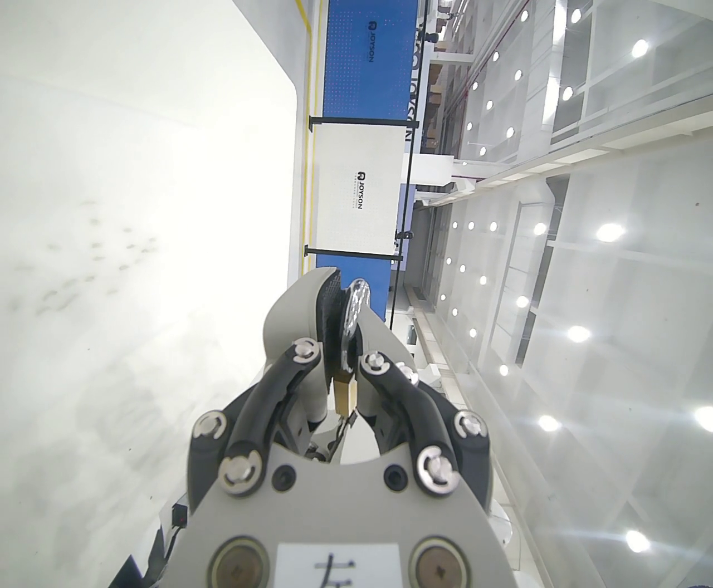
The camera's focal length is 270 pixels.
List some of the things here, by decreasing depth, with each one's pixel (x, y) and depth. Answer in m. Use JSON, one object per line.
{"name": "ceiling light", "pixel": [548, 424], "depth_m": 3.878}
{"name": "ceiling light", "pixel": [577, 333], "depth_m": 3.528}
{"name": "white display board", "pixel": [358, 167], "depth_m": 3.178}
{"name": "ceiling light", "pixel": [608, 232], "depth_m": 3.100}

